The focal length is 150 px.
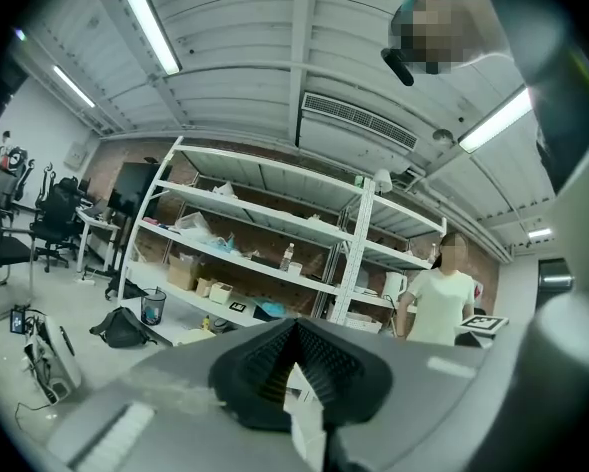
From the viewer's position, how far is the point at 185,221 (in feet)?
3.777

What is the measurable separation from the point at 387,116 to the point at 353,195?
3.673 ft

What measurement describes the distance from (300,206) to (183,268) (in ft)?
4.528

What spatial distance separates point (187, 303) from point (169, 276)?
68.1 centimetres

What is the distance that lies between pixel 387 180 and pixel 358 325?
4.354ft

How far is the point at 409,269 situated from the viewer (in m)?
1.597

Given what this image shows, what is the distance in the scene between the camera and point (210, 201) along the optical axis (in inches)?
51.26

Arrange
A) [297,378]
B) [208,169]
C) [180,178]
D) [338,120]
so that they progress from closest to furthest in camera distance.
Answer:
1. [297,378]
2. [338,120]
3. [208,169]
4. [180,178]

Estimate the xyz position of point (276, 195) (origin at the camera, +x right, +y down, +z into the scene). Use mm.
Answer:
(-217, -494, 1794)

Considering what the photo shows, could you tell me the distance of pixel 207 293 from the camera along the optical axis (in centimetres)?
108.5

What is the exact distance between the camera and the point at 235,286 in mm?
1606

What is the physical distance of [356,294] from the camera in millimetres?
1067

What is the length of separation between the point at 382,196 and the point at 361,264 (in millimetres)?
1060

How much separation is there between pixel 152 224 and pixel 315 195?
1621 mm

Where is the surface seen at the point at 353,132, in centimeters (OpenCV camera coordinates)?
(64.4, -113.0, 141.5)

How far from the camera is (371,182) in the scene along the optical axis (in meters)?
1.236

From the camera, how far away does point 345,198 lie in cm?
143.4

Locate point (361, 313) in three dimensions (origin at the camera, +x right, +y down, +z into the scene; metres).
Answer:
(0.836, 0.954, 1.659)

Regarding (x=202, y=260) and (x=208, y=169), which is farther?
(x=208, y=169)

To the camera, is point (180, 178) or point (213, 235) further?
point (180, 178)

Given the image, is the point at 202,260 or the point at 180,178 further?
the point at 180,178

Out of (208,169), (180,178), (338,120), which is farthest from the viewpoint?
(180,178)

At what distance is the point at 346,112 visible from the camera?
4.068 feet
